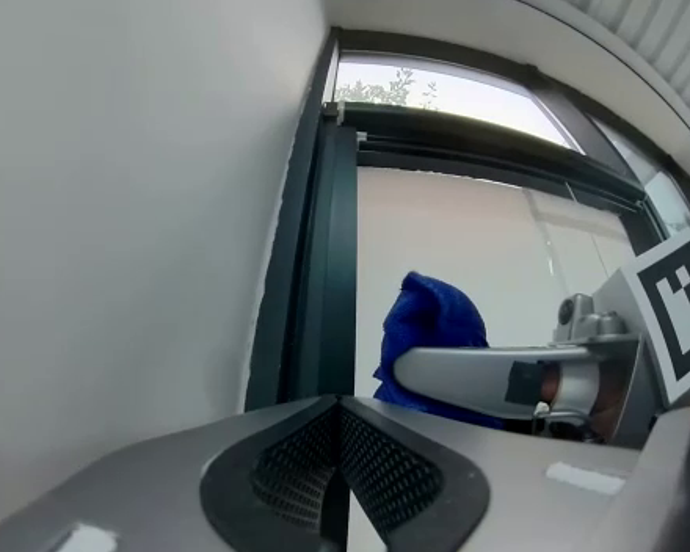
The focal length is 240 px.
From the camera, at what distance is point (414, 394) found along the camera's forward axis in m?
0.122

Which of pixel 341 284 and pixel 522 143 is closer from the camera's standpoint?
pixel 341 284

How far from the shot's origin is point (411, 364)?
4.87 inches

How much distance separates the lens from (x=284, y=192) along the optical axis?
0.279 m

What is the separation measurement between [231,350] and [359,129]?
1.255ft

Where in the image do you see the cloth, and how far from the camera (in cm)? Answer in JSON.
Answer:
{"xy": [433, 330], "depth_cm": 12.5}

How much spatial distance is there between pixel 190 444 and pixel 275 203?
25.3cm

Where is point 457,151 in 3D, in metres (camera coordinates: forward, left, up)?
(0.374, -0.198, 0.221)

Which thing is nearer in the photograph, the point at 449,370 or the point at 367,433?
the point at 367,433

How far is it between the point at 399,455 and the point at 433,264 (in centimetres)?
32.1

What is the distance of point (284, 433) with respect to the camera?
7.1cm

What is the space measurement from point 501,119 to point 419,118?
718 mm

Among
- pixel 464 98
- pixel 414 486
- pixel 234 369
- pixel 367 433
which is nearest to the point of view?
pixel 414 486

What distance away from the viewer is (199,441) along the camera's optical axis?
0.194 ft

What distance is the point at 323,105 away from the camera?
385 millimetres

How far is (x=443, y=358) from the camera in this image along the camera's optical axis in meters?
0.112

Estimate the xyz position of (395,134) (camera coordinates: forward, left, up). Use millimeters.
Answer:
(371, -88, 243)

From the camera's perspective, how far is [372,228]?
37.9 cm
